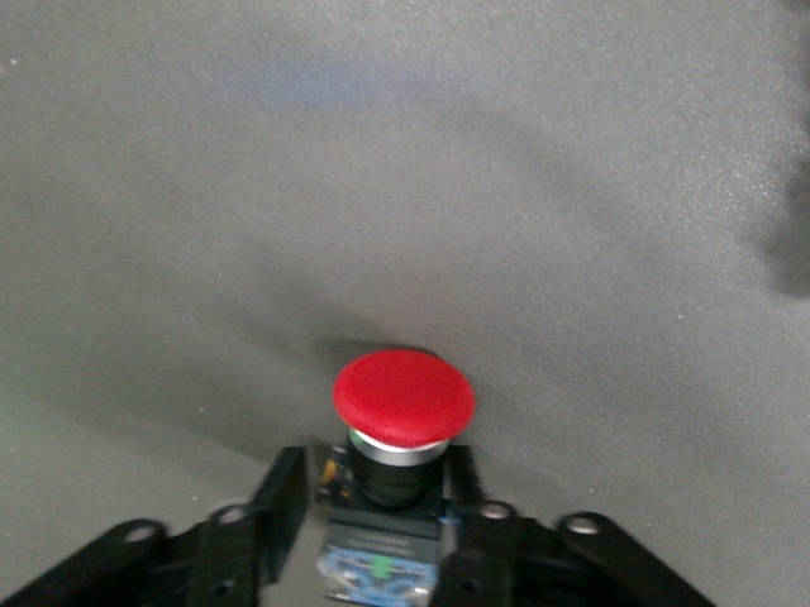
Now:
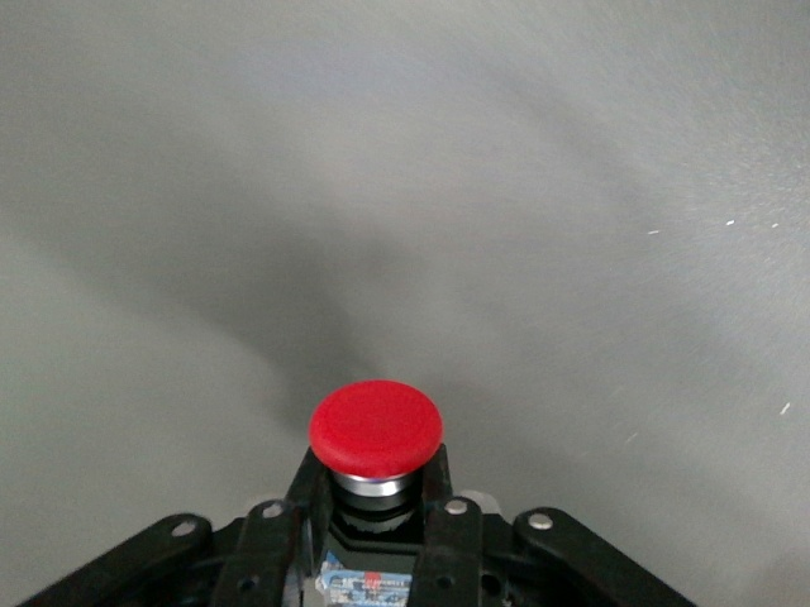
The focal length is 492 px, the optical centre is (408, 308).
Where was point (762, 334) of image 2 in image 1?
out of view
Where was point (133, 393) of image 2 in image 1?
[292, 199]
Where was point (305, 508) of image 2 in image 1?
on the gripper
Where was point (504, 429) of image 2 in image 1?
out of view
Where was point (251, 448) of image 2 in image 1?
[500, 274]
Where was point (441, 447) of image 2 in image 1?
on the gripper
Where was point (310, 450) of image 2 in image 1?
on the gripper
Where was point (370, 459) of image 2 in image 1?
moved
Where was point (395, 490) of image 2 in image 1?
moved
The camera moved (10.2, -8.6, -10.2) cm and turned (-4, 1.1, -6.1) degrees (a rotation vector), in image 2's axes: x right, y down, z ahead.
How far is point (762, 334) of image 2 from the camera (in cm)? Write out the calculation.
In image 1: out of view, so can't triangulate
Estimated depth ≈ 18.2 cm
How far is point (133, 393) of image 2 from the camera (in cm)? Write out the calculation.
In image 1: (292, 199)
Lens distortion: small
Corrected for the turn = (292, 199) rotated by (4, -1.1, 6.1) degrees = (294, 149)
Parallax in y = 149 − 393 = -244 px
Pixels from centre = 149 − 308 = -159 px
Depth = (focal length × move down − pixels from centre × move ahead) / parallax = (492 × (-8.6) − (-159) × (-10.2)) / (-244) = (-4231.2 − 1621.8) / (-244) = -5853 / (-244) = 24.0 cm
